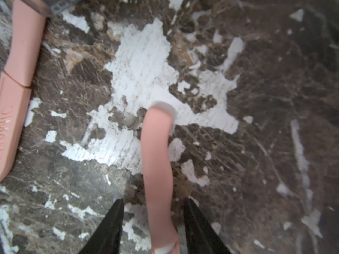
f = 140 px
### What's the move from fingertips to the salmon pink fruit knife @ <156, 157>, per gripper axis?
Move 2mm right, 30mm up and 12mm forward.

